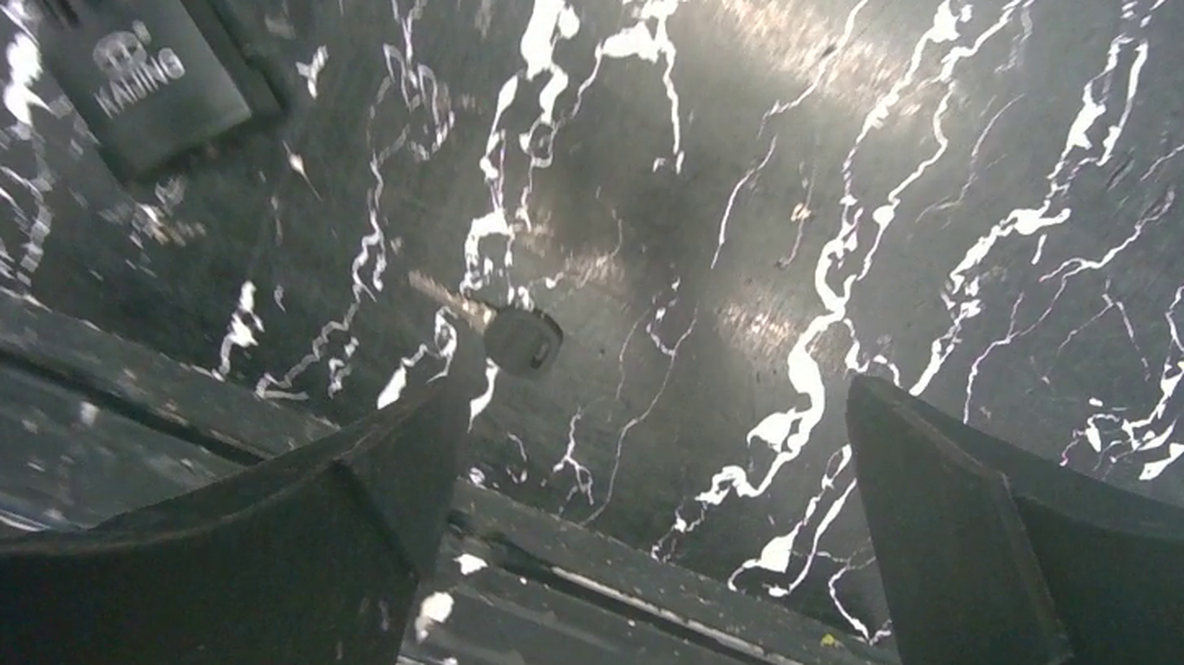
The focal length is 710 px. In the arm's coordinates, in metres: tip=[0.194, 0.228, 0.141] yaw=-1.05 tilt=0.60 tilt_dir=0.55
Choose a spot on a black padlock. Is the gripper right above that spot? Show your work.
Black padlock: at (163, 87)
Going straight down, the gripper lands at: (646, 259)
Error right in the picture ~ -0.154 m
Error up in the picture ~ 0.063 m
Picture right, in the arm's axes = (cos(yaw), sin(yaw)) = (cos(-1.05), sin(-1.05)) = (0.498, -0.867)
Picture up, in the arm's axes = (-sin(yaw), cos(yaw)) = (0.867, 0.498)
Move = error right * picture right + error up * picture up = -0.154 * (0.498, -0.867) + 0.063 * (0.867, 0.498) = (-0.022, 0.165) m
Goal = tip + move = (0.194, 0.228) + (-0.022, 0.165) = (0.172, 0.393) m
Length of the move = sqrt((-0.022)**2 + 0.165**2) = 0.166 m
Lined up (within 0.02 m)? 0.166 >= 0.02, so no
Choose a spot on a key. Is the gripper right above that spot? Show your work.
Key: at (524, 336)
Going straight down, the gripper lands at: (646, 259)
Error right in the picture ~ -0.049 m
Error up in the picture ~ -0.031 m
Picture right, in the arm's axes = (cos(yaw), sin(yaw)) = (cos(-1.05), sin(-1.05)) = (0.498, -0.867)
Picture up, in the arm's axes = (-sin(yaw), cos(yaw)) = (0.867, 0.498)
Move = error right * picture right + error up * picture up = -0.049 * (0.498, -0.867) + (-0.031) * (0.867, 0.498) = (-0.051, 0.027) m
Goal = tip + move = (0.194, 0.228) + (-0.051, 0.027) = (0.143, 0.255) m
Length of the move = sqrt((-0.051)**2 + 0.027**2) = 0.058 m
Lined up (within 0.02 m)? 0.058 >= 0.02, so no
